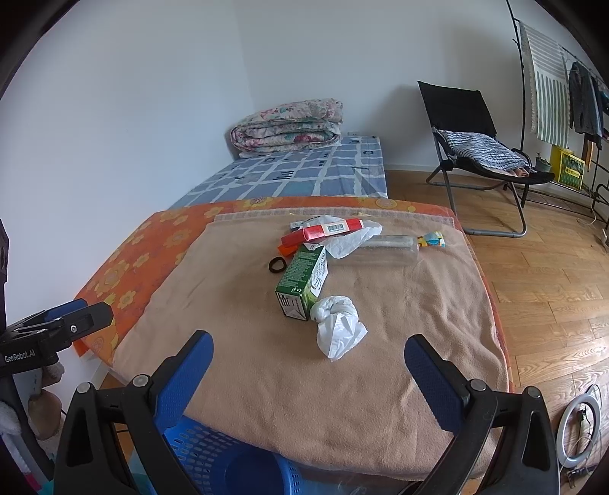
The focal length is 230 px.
Prompt: Along the viewing direction, how far away is the tan blanket at (x=399, y=324)?
a) 1.10 metres b) 0.17 metres c) 0.32 metres d) 0.60 metres
Response: c

Prompt: Along the viewing direction, how far away is the blue basket at (x=228, y=457)?
a) 0.80 metres b) 0.38 metres
Response: b

Prompt: Along the viewing direction, how far away is the surface at (x=436, y=138)?
a) 1.09 metres b) 1.79 metres
Response: a

Prompt: Along the viewing direction, how far away is the surface at (x=394, y=377)?
a) 0.05 metres b) 0.26 metres c) 0.57 metres d) 0.12 metres
Response: b

Prompt: Along the viewing direction, how far away is the red box at (x=331, y=229)?
a) 0.24 metres b) 0.40 metres c) 0.15 metres d) 0.64 metres
Response: b

Prompt: Along the viewing direction, how far away is the green carton at (x=304, y=282)?
a) 0.58 metres b) 1.05 metres c) 0.32 metres d) 1.90 metres
Response: c

